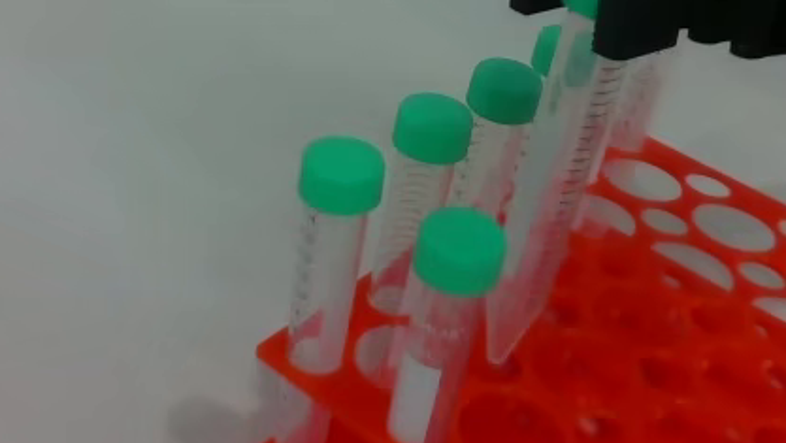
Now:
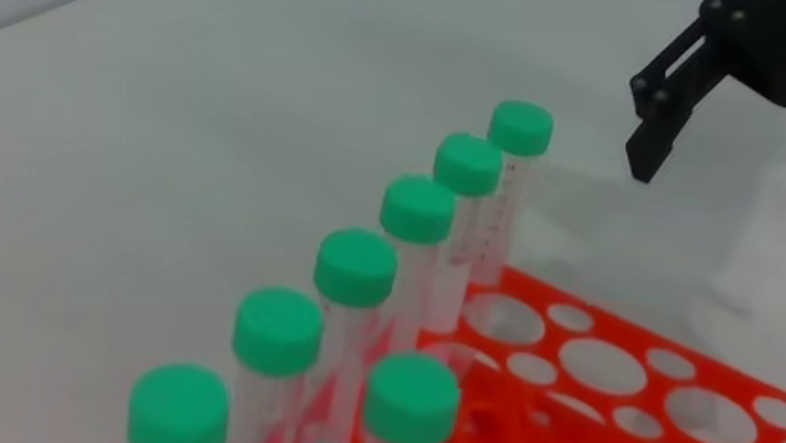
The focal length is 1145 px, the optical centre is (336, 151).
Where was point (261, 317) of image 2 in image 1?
[416, 113]
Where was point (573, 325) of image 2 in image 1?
[710, 192]
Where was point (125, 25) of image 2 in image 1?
out of view
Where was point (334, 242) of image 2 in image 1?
[487, 65]
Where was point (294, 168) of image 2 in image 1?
[457, 57]
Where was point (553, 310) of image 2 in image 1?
[691, 178]
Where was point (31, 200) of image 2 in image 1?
[216, 62]
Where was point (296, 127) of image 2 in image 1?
[462, 22]
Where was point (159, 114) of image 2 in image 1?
[334, 0]
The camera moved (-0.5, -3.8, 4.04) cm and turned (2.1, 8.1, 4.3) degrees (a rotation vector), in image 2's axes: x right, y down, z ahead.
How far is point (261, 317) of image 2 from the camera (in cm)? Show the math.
Match in image 1: (416, 113)
Lens distortion: small
With the camera's turn undone = (416, 113) rotated by (-2.1, -8.1, -4.3) degrees = (252, 155)
Shift in y = 155 - 317 = -162 px
Pixels from centre = 155 - 151 = 4 px
Depth = (focal length * move down - pixels from centre * move ahead) / shift = (1145 * (-3.8) - 4 * 4.04) / (-162) = (-4351 - 16.16) / (-162) = -4367.16 / (-162) = 27.0 cm
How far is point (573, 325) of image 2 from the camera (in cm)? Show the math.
Match in image 1: (710, 192)
Lens distortion: small
With the camera's turn undone = (710, 192) rotated by (-2.1, -8.1, -4.3) degrees = (542, 211)
Shift in y = 211 - 325 = -114 px
Pixels from centre = 211 - 151 = 60 px
Depth = (focal length * move down - pixels from centre * move ahead) / shift = (1145 * (-3.8) - 60 * 4.04) / (-114) = (-4351 - 242.4) / (-114) = -4593.4 / (-114) = 40.3 cm
